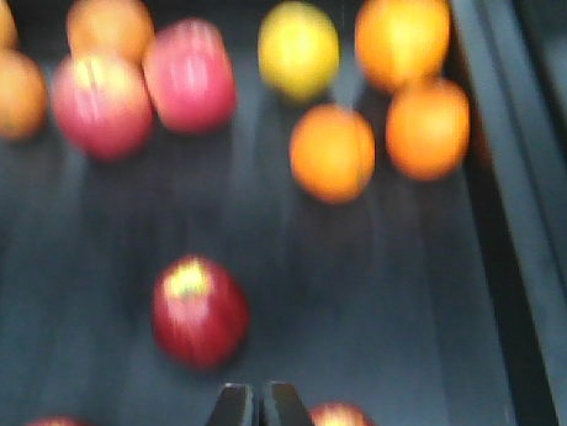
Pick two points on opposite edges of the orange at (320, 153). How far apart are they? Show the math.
Actual span ≈ 7.2 cm
Edge pixels: (290, 153), (374, 153)
Span in the image = 374 - 290 = 84 px
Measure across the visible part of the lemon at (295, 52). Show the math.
Actual span ≈ 8.1 cm
Edge pixels: (258, 52), (339, 52)
Span in the image = 339 - 258 = 81 px
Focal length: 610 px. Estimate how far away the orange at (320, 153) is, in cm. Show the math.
Distance from the camera = focal length * actual span / span in the image = 610 * 7.2 / 84 = 52.3 cm
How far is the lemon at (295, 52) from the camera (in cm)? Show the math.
Distance from the camera = focal length * actual span / span in the image = 610 * 8.1 / 81 = 61.0 cm
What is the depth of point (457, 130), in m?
0.520
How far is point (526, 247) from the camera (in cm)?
44.0
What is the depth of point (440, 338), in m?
0.477
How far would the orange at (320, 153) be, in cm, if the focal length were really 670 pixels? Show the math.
Distance from the camera = focal length * actual span / span in the image = 670 * 7.2 / 84 = 57.4 cm
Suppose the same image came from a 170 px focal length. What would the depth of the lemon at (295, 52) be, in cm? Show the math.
Distance from the camera = focal length * actual span / span in the image = 170 * 8.1 / 81 = 17.0 cm
